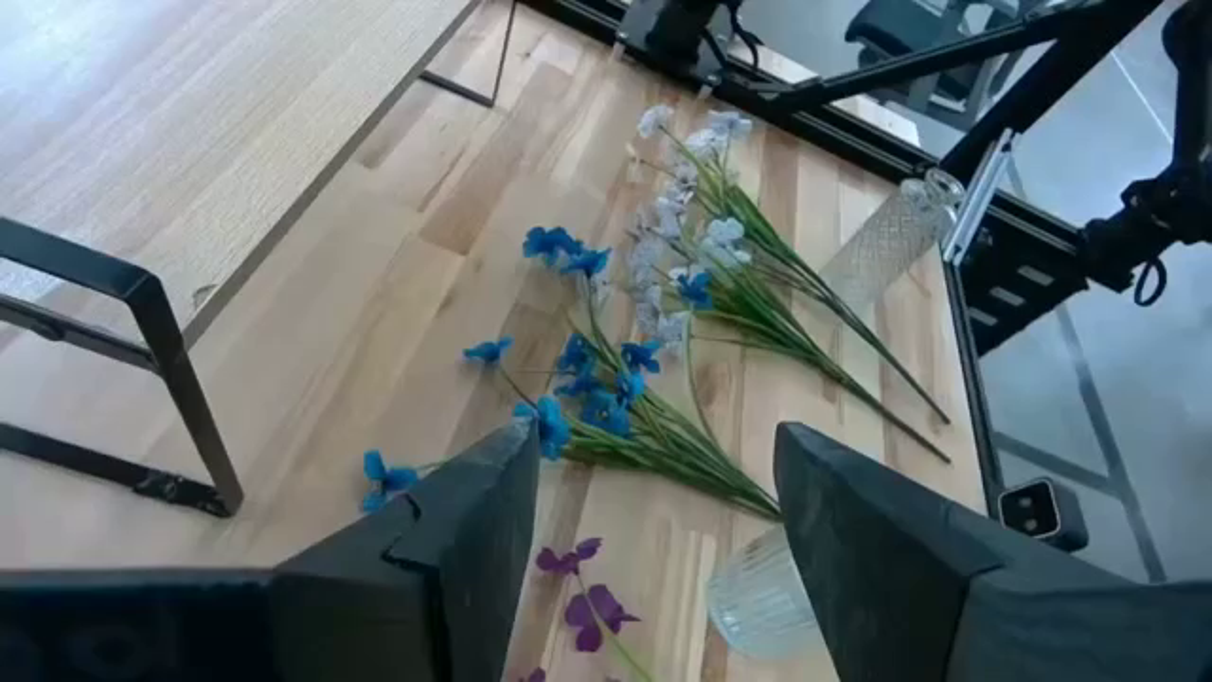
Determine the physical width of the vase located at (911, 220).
About 5 cm.
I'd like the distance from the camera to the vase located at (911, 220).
About 49 cm.
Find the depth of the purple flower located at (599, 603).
About 32 cm.
